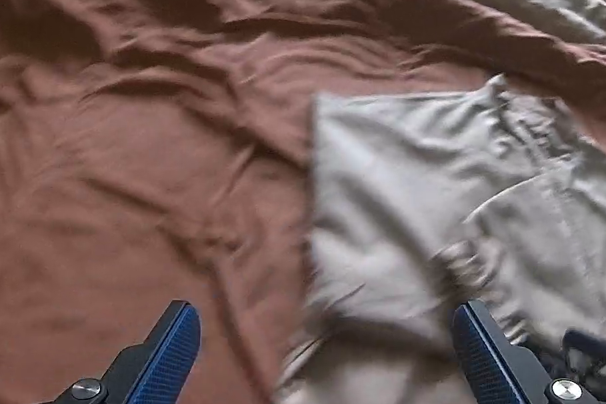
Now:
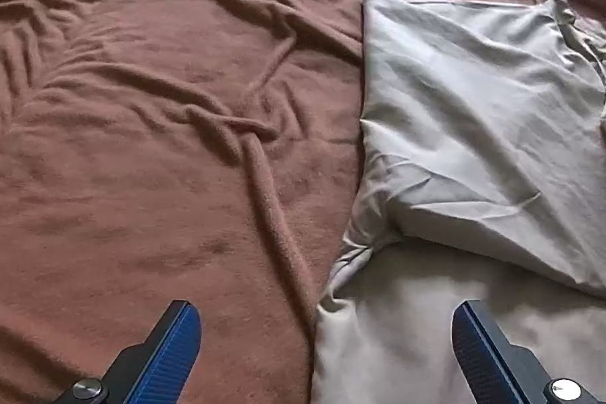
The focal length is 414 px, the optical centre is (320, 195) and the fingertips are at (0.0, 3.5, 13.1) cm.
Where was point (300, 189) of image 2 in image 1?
[259, 293]
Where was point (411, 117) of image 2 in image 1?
[349, 226]
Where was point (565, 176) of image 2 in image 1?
[487, 265]
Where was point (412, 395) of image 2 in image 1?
out of view
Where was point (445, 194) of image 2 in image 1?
[377, 296]
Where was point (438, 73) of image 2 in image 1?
[374, 182]
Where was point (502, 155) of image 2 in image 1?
[428, 255]
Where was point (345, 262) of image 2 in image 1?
[298, 352]
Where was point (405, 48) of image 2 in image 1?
[346, 158]
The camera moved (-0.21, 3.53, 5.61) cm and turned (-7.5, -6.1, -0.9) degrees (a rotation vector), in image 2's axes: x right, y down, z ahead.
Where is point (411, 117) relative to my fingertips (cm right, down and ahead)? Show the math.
In image 1: (349, 226)
Lens distortion: small
With the camera's turn undone = (349, 226) rotated by (7.5, 6.1, 0.9) degrees = (394, 173)
Disparity in y = 173 - 117 = 56 px
Pixels from centre = 173 - 195 = -22 px
Depth = (focal length * move down - pixels from centre * move ahead) / disparity = (414 * 3.53 - (-22) * 5.61) / 56 = (1461.42 - (-123.42)) / 56 = 1584.84 / 56 = 28.3 cm
Right of the camera ~ 6.4 cm
Down from the camera ~ -5.5 cm
From the fingertips = (right, down, depth) - fingertips = (6.4, -5.5, 28.3) - (0.0, 3.5, 13.1) = (6.4, -9.0, 15.2) cm
Between the fingers? no
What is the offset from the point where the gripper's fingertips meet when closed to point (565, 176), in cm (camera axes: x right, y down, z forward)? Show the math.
In image 1: (487, 265)
Lens distortion: too large to triangulate
Depth ~ 27.4 cm
Right of the camera ~ 18.6 cm
Down from the camera ~ -1.4 cm
From the fingertips = (right, down, depth) - fingertips = (18.6, -1.4, 27.4) - (0.0, 3.5, 13.1) = (18.6, -4.9, 14.3) cm
Between the fingers? no
